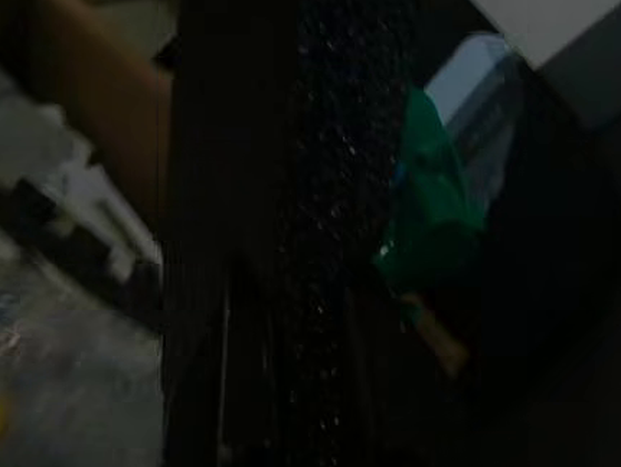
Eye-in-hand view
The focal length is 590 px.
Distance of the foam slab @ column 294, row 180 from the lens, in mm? The distance between the lens and the foam slab @ column 294, row 180 is 81 mm.
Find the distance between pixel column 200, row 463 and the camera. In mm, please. Seen from the camera, pixel column 200, row 463 lies at a depth of 68 mm.
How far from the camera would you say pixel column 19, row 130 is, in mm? Looking through the camera, pixel column 19, row 130 is about 388 mm away.
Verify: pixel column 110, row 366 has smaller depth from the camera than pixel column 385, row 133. No
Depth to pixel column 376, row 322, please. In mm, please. Pixel column 376, row 322 sits 83 mm from the camera.
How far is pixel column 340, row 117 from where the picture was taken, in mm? Pixel column 340, row 117 sits 84 mm from the camera.
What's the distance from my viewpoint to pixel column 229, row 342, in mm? From the lens, pixel column 229, row 342 is about 78 mm away.
